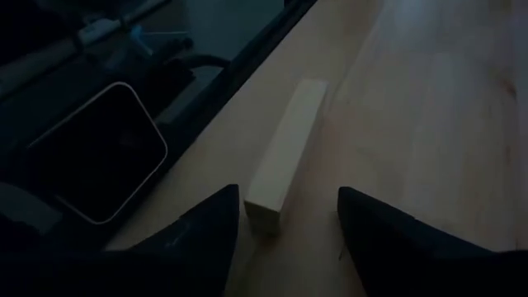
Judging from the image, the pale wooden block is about 72 mm long.
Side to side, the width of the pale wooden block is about 14 mm.
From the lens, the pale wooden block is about 92 mm away.
